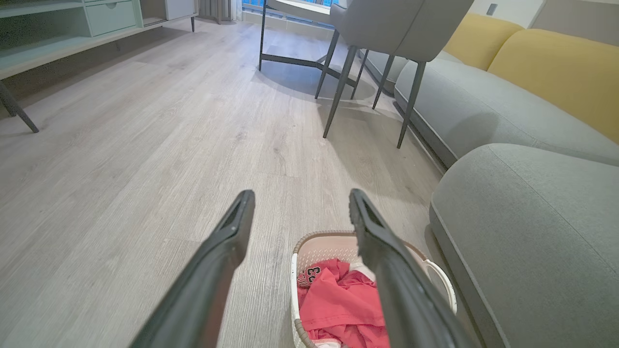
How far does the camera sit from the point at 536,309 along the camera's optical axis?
1.254ft

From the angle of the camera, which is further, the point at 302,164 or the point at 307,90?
the point at 307,90

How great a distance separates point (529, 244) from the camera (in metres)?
0.426

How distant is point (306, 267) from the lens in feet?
1.768

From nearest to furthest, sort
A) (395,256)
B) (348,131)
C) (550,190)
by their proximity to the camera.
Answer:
(395,256) → (550,190) → (348,131)

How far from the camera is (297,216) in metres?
0.725

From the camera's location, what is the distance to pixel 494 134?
84.4 cm

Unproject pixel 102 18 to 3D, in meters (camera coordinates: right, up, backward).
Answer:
(-1.064, 0.757, -1.157)

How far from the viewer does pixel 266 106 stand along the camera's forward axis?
1.288 m

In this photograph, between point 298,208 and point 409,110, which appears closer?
point 298,208

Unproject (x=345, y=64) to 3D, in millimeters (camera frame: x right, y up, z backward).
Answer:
(162, 438, -1017)

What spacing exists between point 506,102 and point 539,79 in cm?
75.9

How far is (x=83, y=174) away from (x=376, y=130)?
125.7cm

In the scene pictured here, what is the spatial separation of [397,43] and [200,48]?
1649 millimetres

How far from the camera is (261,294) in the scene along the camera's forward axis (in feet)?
1.718

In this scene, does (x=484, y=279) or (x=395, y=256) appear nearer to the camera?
(x=395, y=256)

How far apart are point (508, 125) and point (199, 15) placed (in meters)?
3.373

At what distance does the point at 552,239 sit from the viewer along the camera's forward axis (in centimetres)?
40.0

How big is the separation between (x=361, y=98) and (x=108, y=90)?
1.467m

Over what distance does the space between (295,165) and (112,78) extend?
3.707 ft

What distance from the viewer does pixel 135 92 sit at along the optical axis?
114.2 cm

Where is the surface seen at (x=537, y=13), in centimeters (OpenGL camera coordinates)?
(181.9, 120.4, -174.7)

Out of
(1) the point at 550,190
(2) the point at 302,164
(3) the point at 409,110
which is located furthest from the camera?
(3) the point at 409,110
